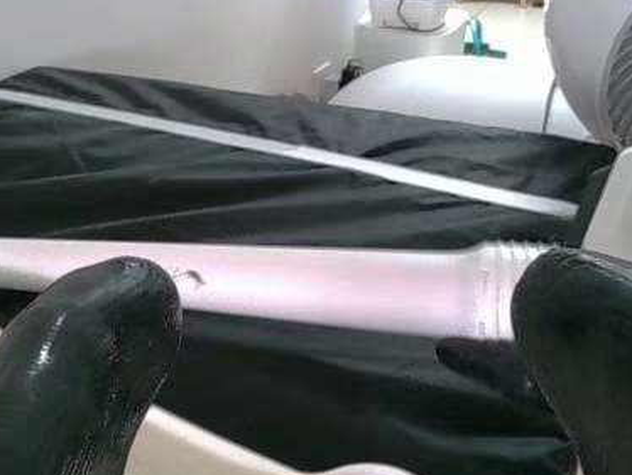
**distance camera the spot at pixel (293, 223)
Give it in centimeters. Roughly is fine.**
Approximately 46 cm.

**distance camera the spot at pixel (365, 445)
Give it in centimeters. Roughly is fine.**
Approximately 28 cm.

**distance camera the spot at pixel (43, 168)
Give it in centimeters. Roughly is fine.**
Approximately 51 cm.

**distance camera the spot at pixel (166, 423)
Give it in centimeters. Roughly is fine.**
Approximately 26 cm.

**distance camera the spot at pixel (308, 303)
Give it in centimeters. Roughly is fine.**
Approximately 32 cm.

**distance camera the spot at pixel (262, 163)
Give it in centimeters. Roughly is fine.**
Approximately 53 cm.

